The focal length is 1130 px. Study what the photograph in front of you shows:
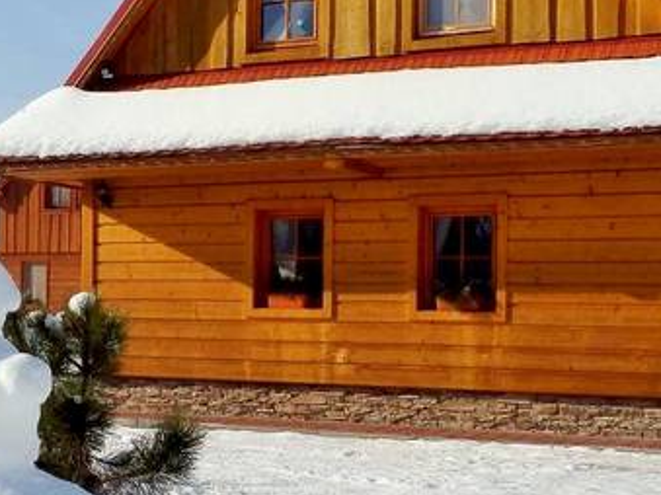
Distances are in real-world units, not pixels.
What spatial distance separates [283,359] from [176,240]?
172 centimetres

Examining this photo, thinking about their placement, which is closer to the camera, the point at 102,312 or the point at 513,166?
the point at 102,312

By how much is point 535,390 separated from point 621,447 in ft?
3.33

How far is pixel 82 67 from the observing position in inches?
487

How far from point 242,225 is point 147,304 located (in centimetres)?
139

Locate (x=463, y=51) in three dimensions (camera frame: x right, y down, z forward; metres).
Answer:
(1.29, -1.92, 11.28)

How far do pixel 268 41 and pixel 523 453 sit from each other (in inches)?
200

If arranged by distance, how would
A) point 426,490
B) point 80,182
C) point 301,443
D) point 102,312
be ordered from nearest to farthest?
point 102,312 → point 426,490 → point 301,443 → point 80,182

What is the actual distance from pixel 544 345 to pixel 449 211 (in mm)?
1545

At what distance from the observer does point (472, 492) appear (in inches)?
313

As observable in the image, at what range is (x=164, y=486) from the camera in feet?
16.3

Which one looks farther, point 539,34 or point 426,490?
point 539,34

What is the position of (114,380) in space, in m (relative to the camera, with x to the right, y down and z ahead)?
(-0.99, 0.62, 5.13)

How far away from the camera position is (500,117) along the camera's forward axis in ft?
32.5

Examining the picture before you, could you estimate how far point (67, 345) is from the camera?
4.98 m

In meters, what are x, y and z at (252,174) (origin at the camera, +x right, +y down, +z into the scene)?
(-0.80, -0.75, 11.59)

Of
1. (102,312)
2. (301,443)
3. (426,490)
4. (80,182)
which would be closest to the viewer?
(102,312)

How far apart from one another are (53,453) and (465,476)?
439 cm

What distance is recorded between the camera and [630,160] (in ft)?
34.4

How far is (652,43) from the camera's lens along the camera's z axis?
1071 cm

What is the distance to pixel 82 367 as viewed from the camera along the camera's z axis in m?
4.98

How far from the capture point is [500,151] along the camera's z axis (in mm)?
9906

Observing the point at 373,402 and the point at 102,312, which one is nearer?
the point at 102,312
